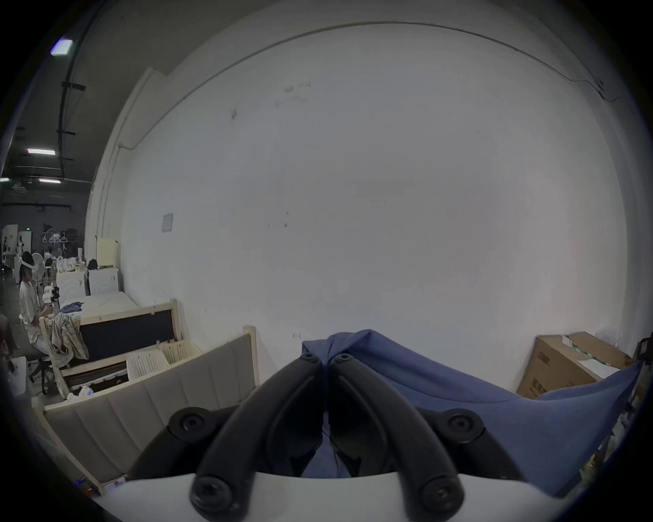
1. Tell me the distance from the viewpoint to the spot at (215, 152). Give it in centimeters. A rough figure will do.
Around 104 centimeters.
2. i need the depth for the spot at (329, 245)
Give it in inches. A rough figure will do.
It's roughly 32 inches from the lens.
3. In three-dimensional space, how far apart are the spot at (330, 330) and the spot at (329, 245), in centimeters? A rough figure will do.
Somewhere around 37 centimeters.
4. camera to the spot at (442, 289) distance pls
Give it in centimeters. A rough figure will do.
Somewhere near 67 centimeters.
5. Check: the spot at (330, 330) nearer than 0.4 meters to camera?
no
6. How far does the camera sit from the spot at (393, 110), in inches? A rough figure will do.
About 27 inches from the camera.
